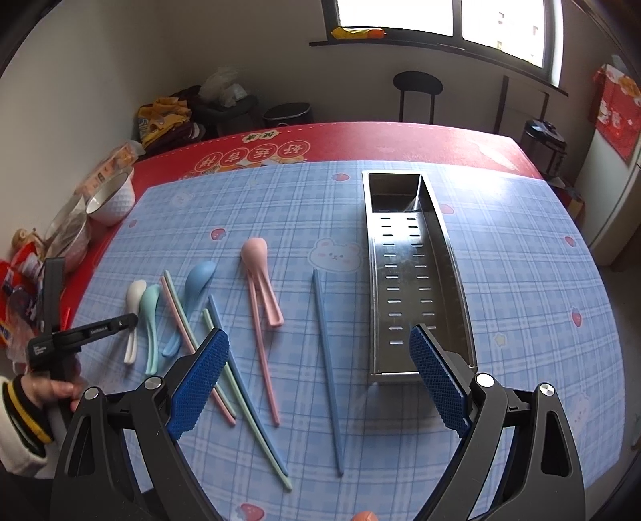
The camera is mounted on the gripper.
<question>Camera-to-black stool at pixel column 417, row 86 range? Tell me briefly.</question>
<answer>Close to 87.8 cm.</answer>
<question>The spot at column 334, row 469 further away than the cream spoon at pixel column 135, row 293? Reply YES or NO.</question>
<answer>NO</answer>
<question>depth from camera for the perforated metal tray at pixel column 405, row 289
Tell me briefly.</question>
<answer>Close to 26.7 cm.</answer>
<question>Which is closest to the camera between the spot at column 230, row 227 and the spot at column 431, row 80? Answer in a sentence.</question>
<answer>The spot at column 230, row 227 is in front.</answer>
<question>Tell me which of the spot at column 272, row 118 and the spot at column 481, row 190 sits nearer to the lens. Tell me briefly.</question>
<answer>The spot at column 481, row 190, I think.</answer>
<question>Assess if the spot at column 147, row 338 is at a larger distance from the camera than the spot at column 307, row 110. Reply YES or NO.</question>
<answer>NO</answer>
